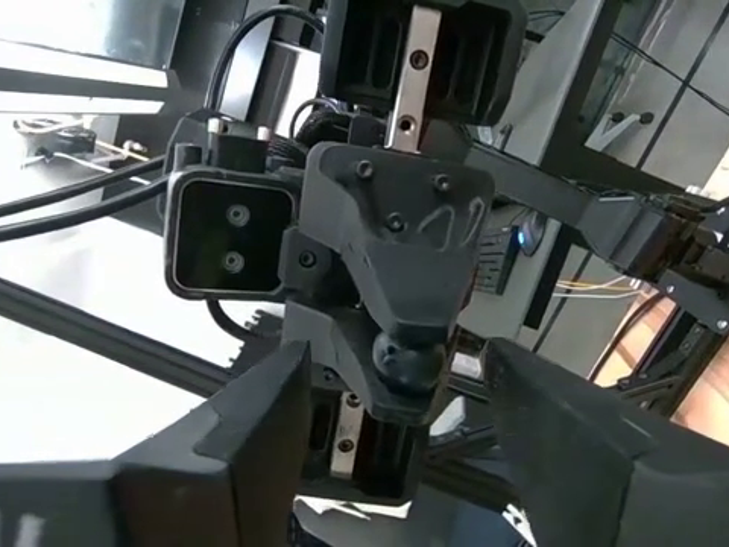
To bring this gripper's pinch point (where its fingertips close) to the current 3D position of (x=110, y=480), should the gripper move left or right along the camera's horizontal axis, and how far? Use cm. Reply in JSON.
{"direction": "left", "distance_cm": 2.7}

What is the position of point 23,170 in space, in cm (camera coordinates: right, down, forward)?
(-198.5, -59.6, 280.0)

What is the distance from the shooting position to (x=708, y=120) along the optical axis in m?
2.189

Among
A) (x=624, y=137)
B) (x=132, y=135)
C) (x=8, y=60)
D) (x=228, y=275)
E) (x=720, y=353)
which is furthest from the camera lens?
(x=132, y=135)

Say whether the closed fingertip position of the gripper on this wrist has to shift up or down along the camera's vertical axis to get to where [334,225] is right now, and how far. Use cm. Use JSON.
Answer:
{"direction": "up", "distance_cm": 3.3}

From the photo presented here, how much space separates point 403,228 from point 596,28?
3.466ft

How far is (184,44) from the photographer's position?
3.169 meters

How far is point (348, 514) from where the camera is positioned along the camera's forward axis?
67.03 inches

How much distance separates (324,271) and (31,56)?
1.787 metres

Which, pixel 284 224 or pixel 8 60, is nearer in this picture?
pixel 284 224

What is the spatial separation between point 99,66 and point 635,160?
2.618 m

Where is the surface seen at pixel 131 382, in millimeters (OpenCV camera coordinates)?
(-1516, 706, 3151)

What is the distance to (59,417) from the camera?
283.1 cm

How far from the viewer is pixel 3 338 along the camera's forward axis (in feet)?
9.549

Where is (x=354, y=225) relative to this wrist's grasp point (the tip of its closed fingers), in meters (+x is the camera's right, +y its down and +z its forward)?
(-0.012, -0.032, 0.027)

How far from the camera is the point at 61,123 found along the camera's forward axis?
9.342 ft

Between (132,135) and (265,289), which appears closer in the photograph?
(265,289)

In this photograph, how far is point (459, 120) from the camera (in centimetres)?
16.2

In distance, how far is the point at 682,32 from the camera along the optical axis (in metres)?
2.690

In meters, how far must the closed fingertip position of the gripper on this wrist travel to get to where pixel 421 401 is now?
0.018

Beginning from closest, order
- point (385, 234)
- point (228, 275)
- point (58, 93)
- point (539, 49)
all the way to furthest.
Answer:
1. point (385, 234)
2. point (228, 275)
3. point (539, 49)
4. point (58, 93)

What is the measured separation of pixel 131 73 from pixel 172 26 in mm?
1322

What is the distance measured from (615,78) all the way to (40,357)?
412.8cm

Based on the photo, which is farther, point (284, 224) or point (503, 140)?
point (503, 140)

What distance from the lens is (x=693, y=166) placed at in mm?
2170

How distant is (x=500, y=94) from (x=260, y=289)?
0.338ft

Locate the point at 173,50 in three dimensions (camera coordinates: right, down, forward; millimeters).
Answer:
(-1245, -1453, 3169)
